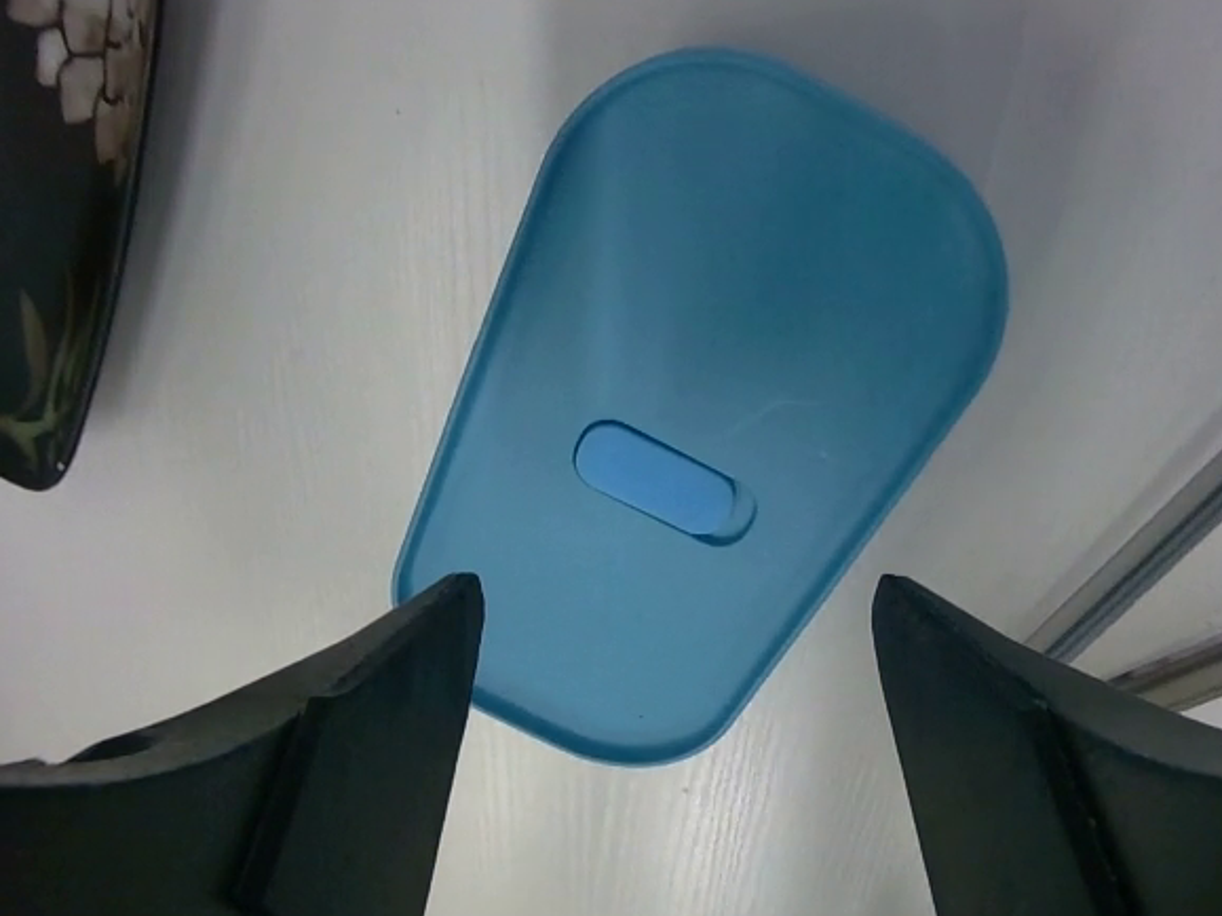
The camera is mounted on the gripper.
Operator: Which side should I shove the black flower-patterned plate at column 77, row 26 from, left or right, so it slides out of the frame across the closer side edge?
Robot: right
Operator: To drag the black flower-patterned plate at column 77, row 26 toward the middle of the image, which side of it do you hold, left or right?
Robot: right
